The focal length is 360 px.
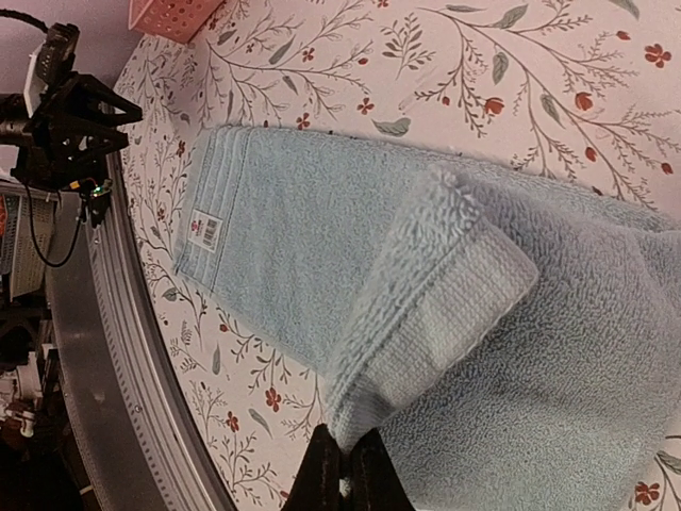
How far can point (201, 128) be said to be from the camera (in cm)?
34.4

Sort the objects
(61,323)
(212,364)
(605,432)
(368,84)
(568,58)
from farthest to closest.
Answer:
(61,323) → (212,364) → (368,84) → (568,58) → (605,432)

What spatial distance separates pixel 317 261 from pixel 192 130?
22.8 centimetres

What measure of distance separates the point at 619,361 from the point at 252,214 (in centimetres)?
25.8

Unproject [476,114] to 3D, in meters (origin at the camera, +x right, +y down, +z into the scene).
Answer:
(0.078, -0.081, 0.192)

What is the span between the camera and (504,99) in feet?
0.598

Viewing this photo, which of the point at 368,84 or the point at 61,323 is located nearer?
the point at 368,84

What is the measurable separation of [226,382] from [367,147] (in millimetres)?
229

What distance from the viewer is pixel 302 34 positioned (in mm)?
274

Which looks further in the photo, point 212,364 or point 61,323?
point 61,323

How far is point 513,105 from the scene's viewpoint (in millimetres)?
179

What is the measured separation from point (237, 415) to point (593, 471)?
27.0 cm

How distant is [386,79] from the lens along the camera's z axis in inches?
8.89

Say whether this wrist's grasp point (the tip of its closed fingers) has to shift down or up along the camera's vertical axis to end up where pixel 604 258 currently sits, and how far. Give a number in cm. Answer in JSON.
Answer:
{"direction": "up", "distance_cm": 5.0}

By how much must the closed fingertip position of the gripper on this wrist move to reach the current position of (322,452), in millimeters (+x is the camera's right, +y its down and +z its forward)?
(-6, -6, -17)

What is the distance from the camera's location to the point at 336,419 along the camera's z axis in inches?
3.32

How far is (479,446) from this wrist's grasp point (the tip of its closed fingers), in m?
0.066

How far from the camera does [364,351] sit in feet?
0.276

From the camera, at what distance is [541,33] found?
0.168 metres

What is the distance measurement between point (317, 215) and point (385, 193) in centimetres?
5.3

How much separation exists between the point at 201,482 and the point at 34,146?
0.378 m

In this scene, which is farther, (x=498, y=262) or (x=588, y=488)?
(x=588, y=488)

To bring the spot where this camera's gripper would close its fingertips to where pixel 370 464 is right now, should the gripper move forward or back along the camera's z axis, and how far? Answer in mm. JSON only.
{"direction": "back", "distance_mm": 22}

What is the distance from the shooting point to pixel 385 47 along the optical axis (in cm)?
22.8

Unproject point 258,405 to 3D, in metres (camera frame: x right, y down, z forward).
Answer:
(-0.069, 0.124, 0.273)

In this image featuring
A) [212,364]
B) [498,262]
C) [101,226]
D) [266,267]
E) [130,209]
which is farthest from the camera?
[101,226]

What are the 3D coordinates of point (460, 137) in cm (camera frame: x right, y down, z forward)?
(6.9, -6.7, 19.7)
